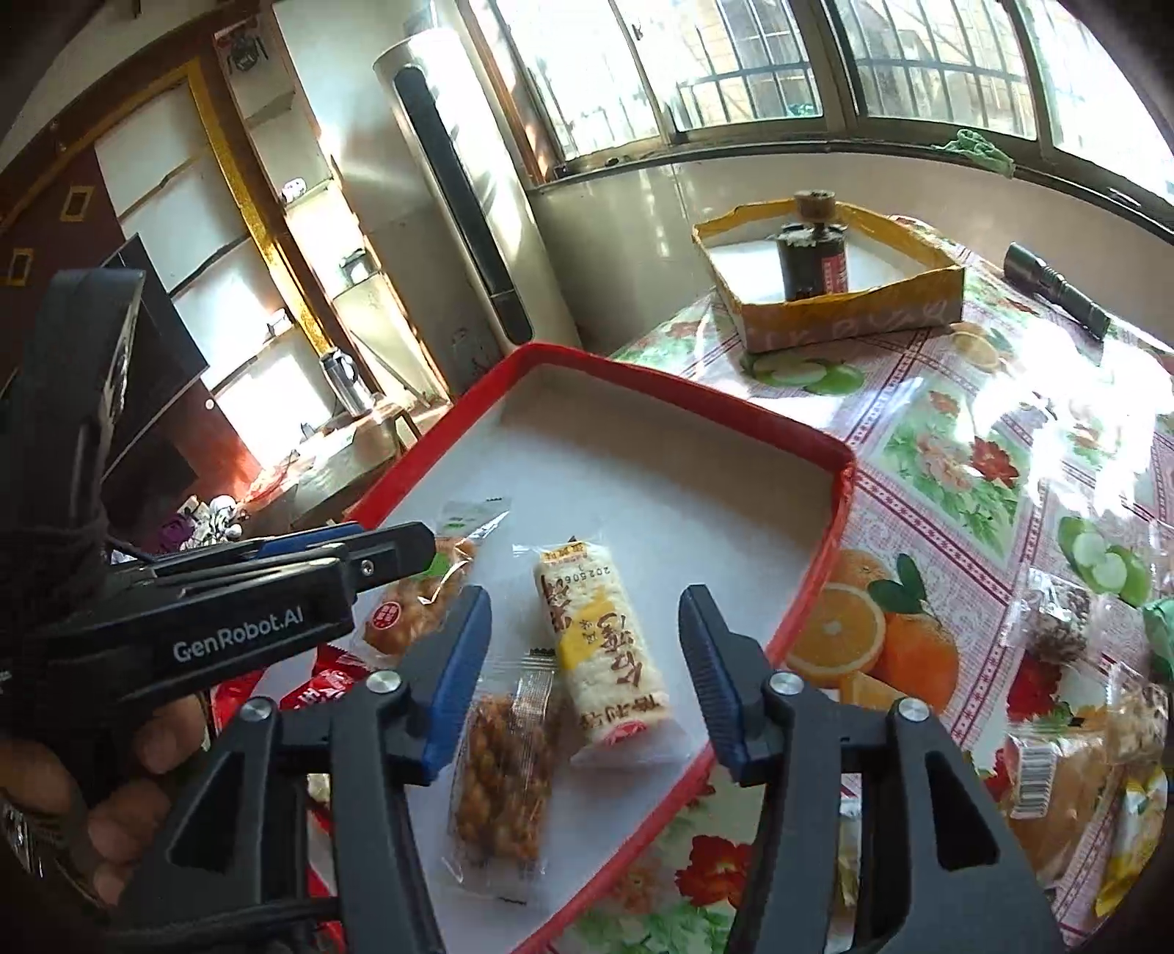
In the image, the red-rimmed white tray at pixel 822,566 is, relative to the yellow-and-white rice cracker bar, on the right.
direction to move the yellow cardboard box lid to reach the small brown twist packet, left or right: left
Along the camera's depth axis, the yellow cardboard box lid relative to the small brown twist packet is farther.
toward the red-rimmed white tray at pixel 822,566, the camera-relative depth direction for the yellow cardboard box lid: closer
